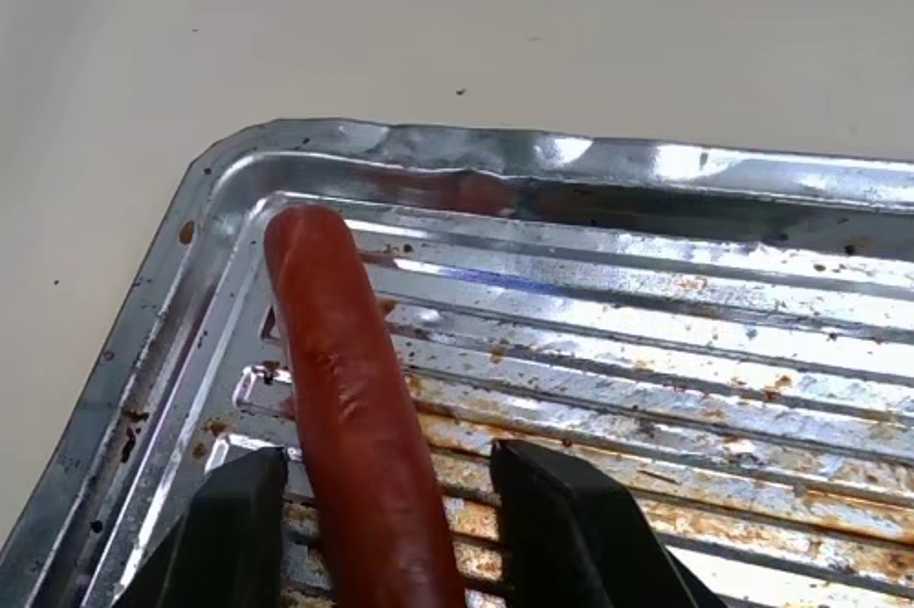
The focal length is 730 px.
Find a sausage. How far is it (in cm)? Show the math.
Pixel: (359, 467)
Endpoints: (322, 544), (445, 519)
Size in pixels = √((445 − 322)² + (544 − 519)²) = 126 px
Real size ≈ 1.6 cm
Distance = focal length × real size / size in pixels = 730 × 1.6 / 126 = 9.3 cm
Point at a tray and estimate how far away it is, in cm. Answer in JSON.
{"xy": [77, 541], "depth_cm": 11.0}
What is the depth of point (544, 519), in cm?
8.3
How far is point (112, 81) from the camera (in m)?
0.170
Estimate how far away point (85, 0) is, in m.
0.185
